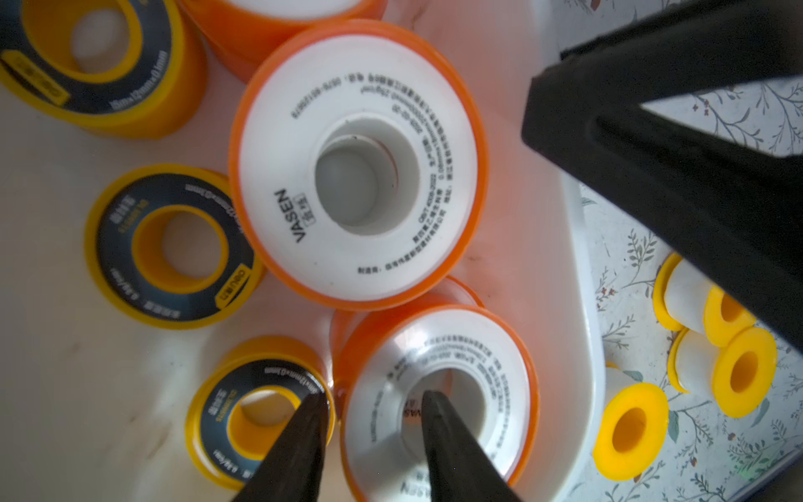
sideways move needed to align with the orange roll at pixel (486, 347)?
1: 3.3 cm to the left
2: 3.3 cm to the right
2
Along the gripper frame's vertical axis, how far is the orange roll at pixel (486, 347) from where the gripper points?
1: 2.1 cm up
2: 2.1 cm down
1
